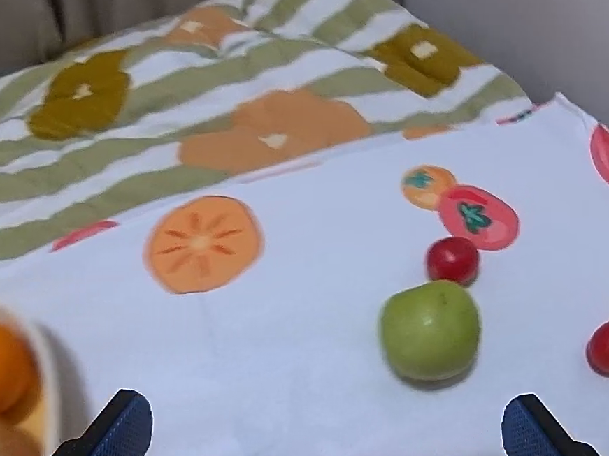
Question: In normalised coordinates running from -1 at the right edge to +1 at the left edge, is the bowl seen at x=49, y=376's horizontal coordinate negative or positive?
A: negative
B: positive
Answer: B

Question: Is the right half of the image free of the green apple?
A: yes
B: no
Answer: B

